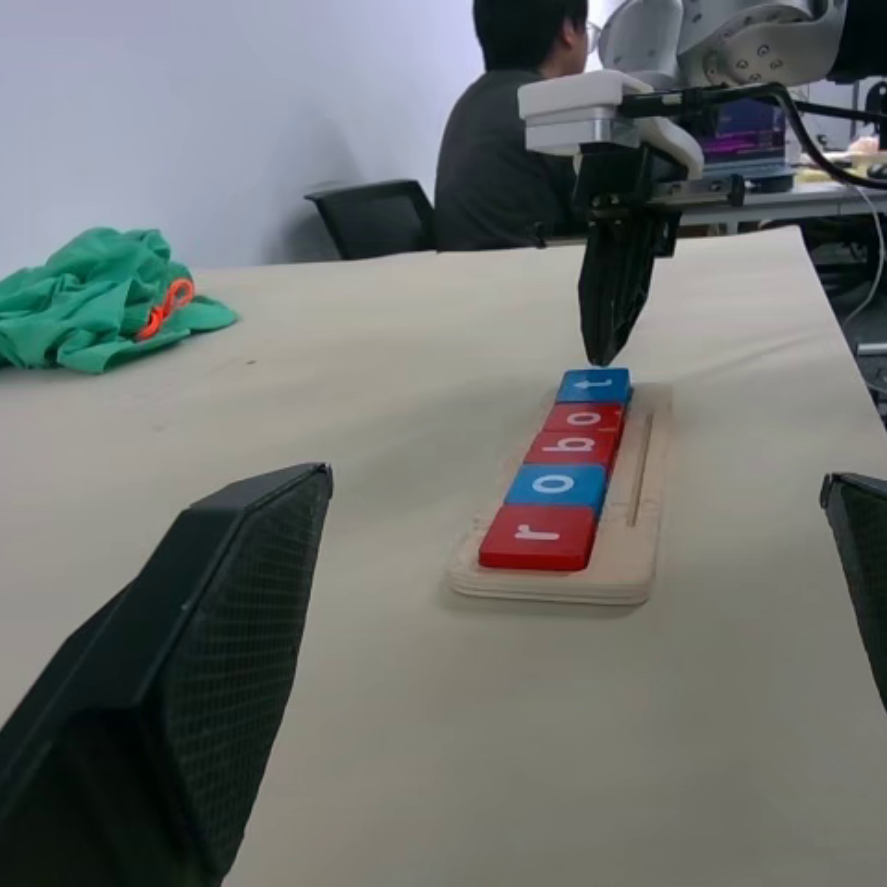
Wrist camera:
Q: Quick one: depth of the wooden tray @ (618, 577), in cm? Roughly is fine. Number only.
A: 20
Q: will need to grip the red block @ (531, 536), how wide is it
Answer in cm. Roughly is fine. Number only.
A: 3
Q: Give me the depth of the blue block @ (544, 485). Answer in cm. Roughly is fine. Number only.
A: 25
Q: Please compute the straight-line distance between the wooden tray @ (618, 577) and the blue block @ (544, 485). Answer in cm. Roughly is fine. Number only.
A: 6
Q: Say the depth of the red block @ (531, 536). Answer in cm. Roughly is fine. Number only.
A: 22
